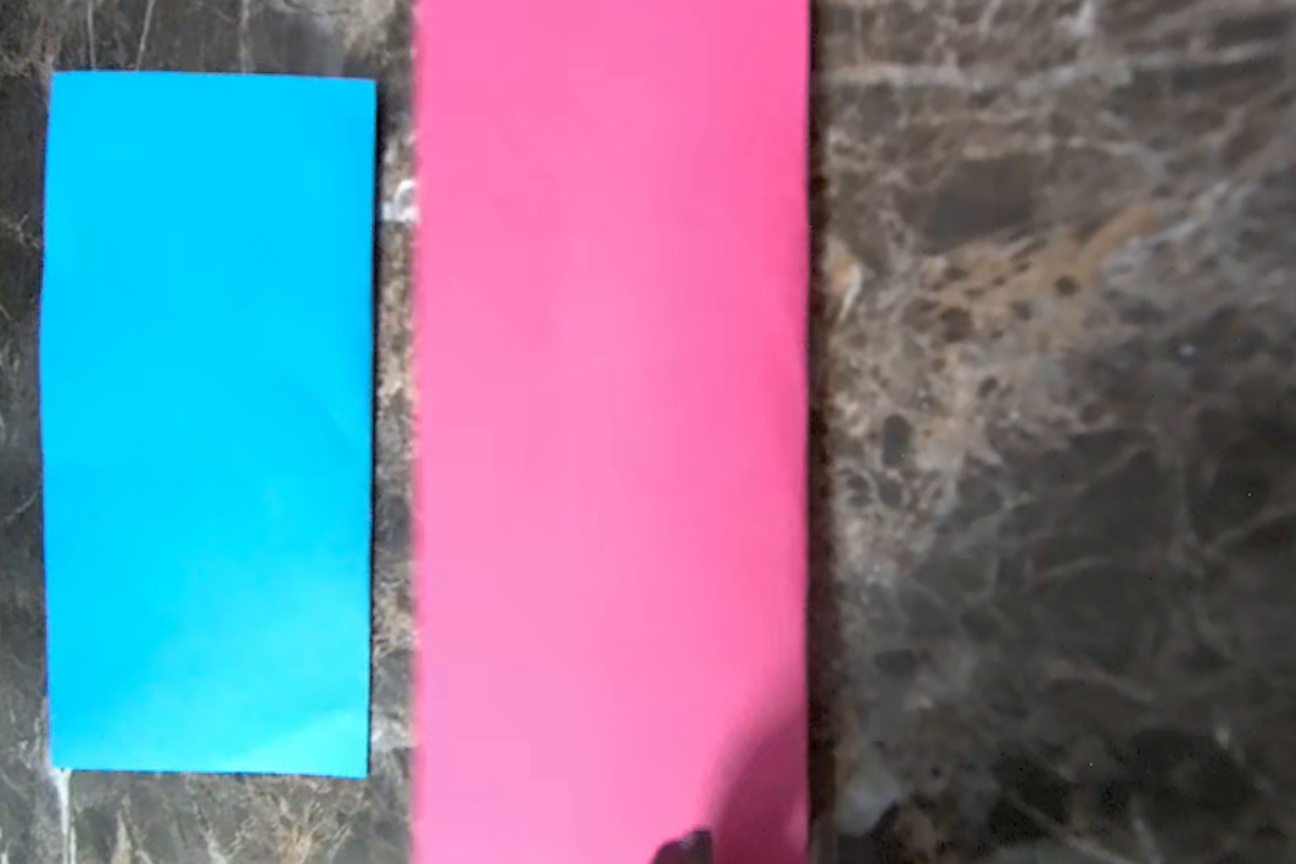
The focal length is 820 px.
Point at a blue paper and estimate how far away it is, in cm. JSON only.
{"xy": [206, 291], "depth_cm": 15.1}
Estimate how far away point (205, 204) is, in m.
0.150
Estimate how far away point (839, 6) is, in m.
0.101
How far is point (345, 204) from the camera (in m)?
0.152
